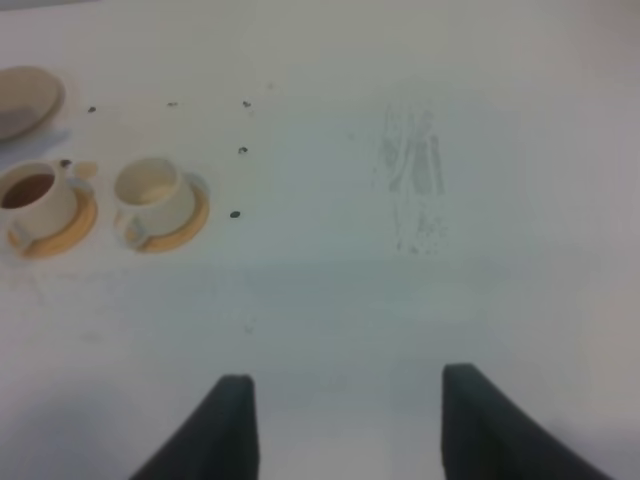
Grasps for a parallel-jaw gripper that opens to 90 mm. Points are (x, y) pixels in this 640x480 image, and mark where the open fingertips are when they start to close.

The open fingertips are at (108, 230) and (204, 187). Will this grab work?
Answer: Yes

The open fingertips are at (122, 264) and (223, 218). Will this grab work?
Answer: No

